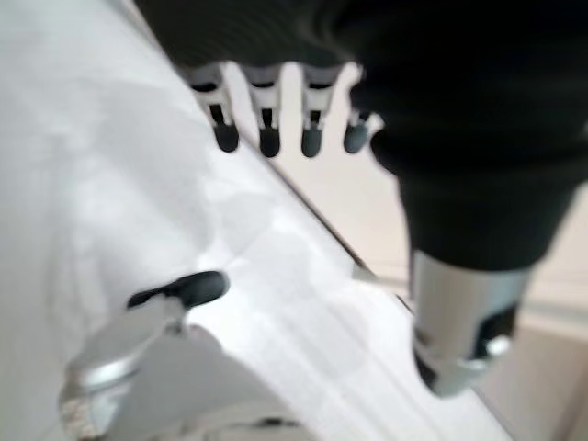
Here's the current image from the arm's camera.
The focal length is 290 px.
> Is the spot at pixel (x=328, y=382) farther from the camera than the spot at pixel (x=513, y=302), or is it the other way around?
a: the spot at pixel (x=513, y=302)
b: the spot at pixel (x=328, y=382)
b
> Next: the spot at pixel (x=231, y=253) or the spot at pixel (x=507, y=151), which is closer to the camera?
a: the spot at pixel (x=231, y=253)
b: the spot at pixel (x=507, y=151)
b
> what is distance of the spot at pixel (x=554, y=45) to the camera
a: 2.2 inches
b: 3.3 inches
a
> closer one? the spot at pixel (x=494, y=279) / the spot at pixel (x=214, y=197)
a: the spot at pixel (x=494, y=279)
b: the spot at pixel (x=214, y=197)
a
